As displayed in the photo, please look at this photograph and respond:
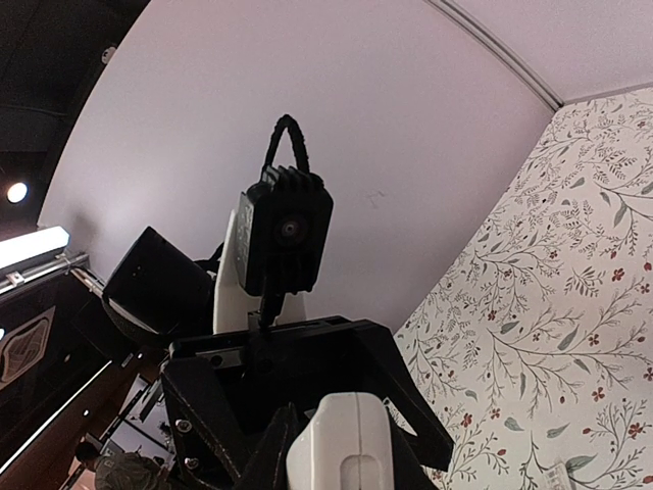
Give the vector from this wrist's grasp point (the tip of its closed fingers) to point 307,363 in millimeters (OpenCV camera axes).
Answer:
(-11, 7, 73)

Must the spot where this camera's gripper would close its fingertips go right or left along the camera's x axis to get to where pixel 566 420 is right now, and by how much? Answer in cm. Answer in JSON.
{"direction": "right", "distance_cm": 22.4}

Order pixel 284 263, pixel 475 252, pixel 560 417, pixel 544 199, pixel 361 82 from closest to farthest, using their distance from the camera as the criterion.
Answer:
pixel 284 263, pixel 560 417, pixel 544 199, pixel 475 252, pixel 361 82

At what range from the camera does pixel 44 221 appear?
0.735 m

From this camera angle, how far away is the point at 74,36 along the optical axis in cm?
183.1

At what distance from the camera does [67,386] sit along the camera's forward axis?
3717mm

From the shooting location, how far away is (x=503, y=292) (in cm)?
47.3

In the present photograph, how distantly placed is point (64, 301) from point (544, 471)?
457.9cm

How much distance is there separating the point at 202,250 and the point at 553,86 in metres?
0.879

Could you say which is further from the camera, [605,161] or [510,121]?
[510,121]

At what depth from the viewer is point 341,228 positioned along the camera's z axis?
2.416ft

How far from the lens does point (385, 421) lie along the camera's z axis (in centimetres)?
6.1

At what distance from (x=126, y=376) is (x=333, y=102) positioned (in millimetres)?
5283

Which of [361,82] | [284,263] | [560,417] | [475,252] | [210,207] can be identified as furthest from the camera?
[210,207]

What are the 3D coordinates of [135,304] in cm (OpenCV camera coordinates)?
(-11.8, 3.8, 18.9)

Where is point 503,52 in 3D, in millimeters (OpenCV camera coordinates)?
(392, -426, 631)

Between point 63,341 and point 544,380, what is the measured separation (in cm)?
504.2

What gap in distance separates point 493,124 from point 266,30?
53.6cm

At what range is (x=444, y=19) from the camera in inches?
25.06

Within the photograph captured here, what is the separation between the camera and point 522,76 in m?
0.648

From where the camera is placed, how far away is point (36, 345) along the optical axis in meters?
2.942

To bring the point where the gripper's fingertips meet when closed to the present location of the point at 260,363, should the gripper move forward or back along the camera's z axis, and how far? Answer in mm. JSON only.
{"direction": "forward", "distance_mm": 60}

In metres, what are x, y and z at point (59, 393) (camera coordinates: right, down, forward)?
(-3.780, 2.110, 3.567)

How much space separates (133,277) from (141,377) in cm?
447.1

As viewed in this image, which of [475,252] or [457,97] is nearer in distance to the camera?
[475,252]

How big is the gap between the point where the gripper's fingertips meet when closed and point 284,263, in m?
0.076

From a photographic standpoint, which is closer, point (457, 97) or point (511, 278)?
point (511, 278)
